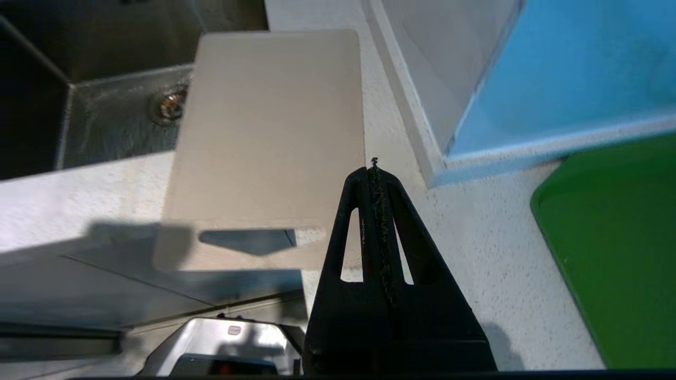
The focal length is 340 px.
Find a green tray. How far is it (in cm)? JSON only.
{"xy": [604, 199], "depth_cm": 39.7}
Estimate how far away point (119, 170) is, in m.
0.45
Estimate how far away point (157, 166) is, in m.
0.46
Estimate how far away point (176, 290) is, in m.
0.80
